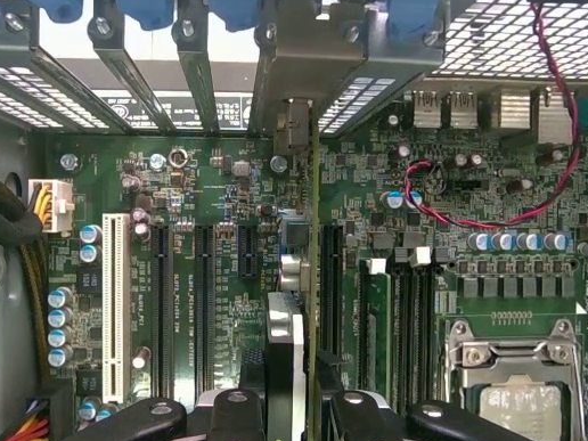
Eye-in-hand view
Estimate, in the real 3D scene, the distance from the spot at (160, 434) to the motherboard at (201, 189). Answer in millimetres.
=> The Euclidean distance from the spot at (160, 434) to the motherboard at (201, 189) measures 140 mm.
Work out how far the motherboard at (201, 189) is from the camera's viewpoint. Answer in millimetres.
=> The z-distance from the camera to the motherboard at (201, 189) is 216 mm.
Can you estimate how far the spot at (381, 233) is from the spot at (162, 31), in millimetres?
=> The segment joining the spot at (162, 31) and the spot at (381, 233) has a length of 149 mm.
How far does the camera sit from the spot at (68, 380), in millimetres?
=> The distance between the lens and the spot at (68, 380) is 203 mm.
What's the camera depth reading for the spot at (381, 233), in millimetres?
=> The spot at (381, 233) has a depth from the camera of 226 mm.
